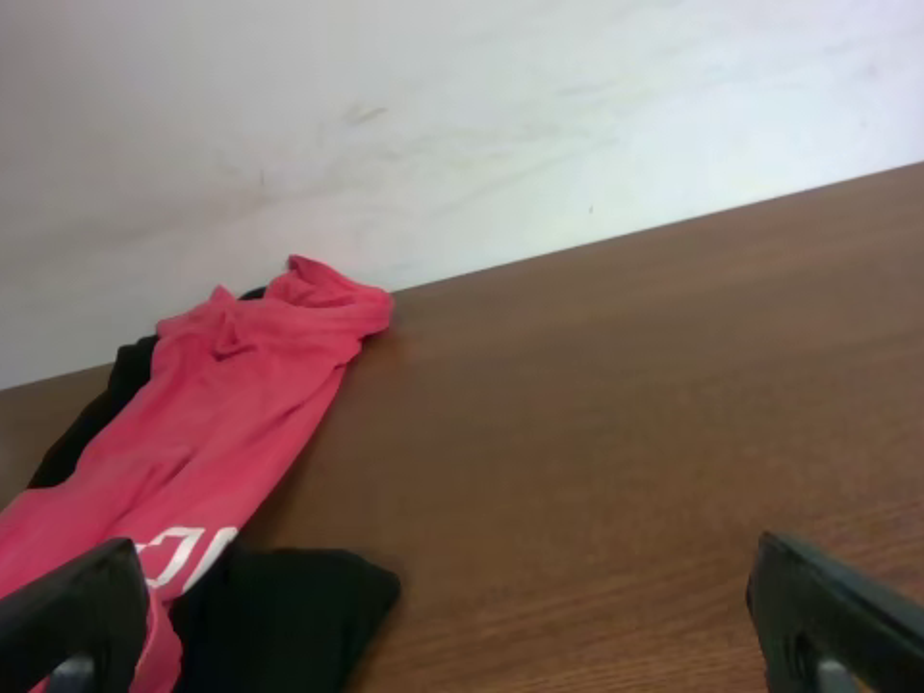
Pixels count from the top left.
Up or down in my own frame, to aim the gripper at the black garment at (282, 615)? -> down
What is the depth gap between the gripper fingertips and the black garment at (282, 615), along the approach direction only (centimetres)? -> 13.7 centimetres
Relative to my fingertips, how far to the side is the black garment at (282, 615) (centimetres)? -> 8.0 centimetres left
